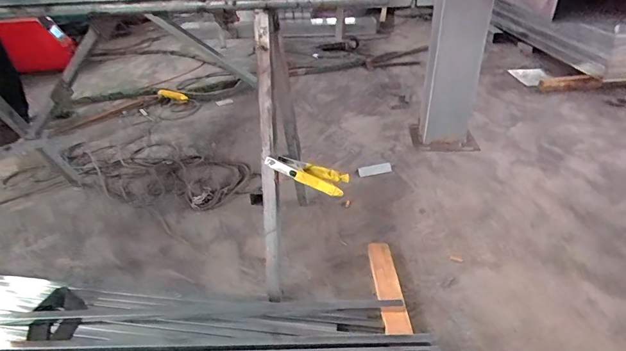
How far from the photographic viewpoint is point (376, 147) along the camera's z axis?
1676mm

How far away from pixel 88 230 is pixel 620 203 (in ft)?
5.904

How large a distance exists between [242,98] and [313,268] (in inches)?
60.98

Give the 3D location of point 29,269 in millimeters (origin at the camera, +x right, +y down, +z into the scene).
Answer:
(-859, 287, 1155)

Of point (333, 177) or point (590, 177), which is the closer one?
point (333, 177)

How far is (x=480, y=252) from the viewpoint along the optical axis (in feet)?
3.530

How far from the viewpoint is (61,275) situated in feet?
3.765

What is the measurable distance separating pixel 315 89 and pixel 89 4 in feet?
5.119

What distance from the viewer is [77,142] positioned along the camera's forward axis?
6.612ft

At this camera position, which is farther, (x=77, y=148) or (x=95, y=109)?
(x=95, y=109)

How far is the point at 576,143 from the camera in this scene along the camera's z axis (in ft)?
5.174

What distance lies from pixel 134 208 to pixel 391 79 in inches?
65.72

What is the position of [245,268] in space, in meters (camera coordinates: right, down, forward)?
(-0.195, 0.266, 1.095)

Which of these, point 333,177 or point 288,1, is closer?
point 288,1

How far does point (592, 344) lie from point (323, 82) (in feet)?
6.536

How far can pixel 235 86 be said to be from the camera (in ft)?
8.446

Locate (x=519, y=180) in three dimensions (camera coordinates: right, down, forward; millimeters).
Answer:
(735, 19, 1354)

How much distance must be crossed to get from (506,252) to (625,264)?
29.8 centimetres

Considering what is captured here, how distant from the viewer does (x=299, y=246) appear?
46.60 inches

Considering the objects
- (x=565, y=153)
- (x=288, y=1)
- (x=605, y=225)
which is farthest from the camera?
(x=565, y=153)

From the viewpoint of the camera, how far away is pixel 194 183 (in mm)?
1490

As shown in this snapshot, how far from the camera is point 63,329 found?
3.036 ft

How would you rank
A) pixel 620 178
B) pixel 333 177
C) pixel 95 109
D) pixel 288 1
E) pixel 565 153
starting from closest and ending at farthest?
pixel 288 1 < pixel 333 177 < pixel 620 178 < pixel 565 153 < pixel 95 109
